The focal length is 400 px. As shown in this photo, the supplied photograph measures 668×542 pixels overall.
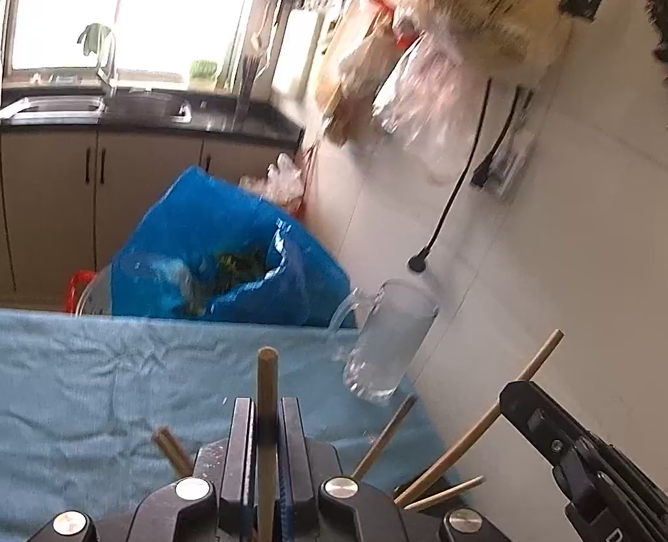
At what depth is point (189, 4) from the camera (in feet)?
4.824

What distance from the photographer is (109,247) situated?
4.354 ft

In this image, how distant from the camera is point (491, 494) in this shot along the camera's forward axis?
535 mm

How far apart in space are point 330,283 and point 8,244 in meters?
1.270

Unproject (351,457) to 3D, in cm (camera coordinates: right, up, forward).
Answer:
(2.7, -22.0, 43.8)

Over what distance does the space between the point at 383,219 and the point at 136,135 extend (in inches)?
34.41

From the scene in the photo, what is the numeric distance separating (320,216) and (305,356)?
0.712 meters

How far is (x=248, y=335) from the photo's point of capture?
22.02 inches

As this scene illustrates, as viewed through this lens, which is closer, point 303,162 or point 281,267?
point 281,267

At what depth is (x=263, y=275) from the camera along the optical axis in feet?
2.706

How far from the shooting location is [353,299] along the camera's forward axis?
0.497 m

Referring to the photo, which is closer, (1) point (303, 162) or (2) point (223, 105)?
(1) point (303, 162)

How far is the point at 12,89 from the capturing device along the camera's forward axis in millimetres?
1225

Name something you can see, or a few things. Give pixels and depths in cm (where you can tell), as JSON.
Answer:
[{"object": "blue cloth", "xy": [10, 404], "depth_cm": 31.7}, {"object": "blue bag", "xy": [219, 261], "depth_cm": 81.4}, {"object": "upright wooden chopstick", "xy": [266, 379]}]

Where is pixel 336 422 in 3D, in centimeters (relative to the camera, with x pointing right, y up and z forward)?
(0.7, -18.9, 47.9)

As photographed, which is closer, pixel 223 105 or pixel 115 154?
pixel 115 154

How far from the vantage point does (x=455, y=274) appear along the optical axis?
26.98 inches

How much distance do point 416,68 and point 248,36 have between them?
1319mm
